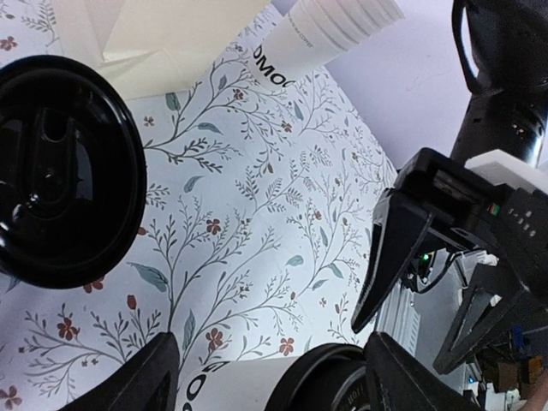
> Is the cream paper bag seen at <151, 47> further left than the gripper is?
Yes
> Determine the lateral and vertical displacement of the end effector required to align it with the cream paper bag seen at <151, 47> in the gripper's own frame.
Left: 82 mm, up: 109 mm
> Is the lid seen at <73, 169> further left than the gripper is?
Yes
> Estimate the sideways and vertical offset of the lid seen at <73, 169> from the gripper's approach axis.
Left: 88 mm, up: 53 mm
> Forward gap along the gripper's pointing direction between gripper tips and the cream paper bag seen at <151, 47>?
132 mm
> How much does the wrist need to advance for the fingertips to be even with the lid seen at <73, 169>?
41 mm
